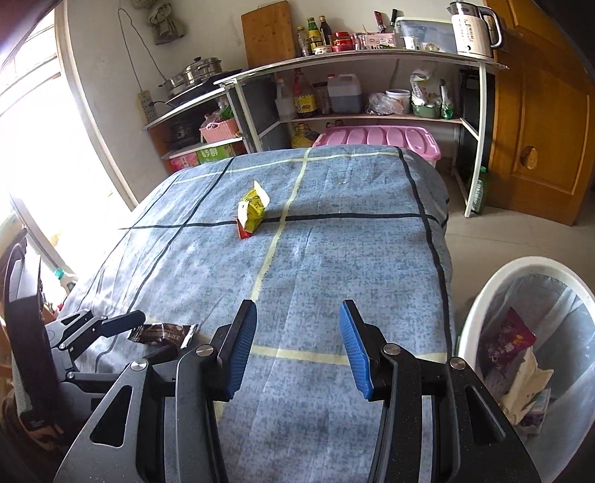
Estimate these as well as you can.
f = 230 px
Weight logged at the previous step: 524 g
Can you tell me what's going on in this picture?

Black robot grippers reach over a cloth-covered table with wrappers on it, with a lined bin to the right and kitchen shelves behind.

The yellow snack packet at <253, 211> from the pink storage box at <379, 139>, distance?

82.8 centimetres.

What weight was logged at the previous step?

524 g

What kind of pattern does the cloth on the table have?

It has dark and pale yellow lines crossing over a mottled blue-grey background.

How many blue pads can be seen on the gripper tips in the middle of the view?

Two

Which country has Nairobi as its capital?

Kenya

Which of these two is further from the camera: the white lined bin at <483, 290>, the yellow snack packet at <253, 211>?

The yellow snack packet.

